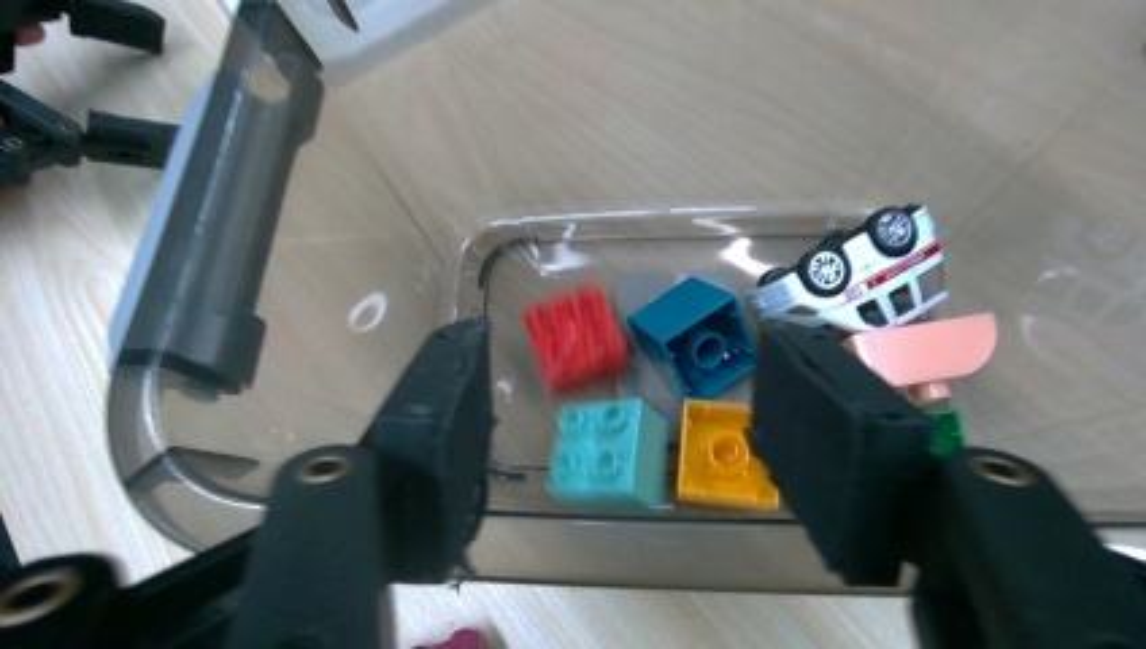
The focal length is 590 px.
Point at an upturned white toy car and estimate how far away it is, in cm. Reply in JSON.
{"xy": [866, 266], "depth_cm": 19.3}
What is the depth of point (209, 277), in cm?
12.8
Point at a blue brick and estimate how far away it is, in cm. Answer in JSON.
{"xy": [693, 333], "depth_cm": 20.9}
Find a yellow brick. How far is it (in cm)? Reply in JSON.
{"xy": [723, 452], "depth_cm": 19.5}
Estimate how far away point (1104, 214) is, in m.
0.162
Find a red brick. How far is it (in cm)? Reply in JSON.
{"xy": [577, 333], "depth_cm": 21.5}
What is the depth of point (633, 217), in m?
0.259
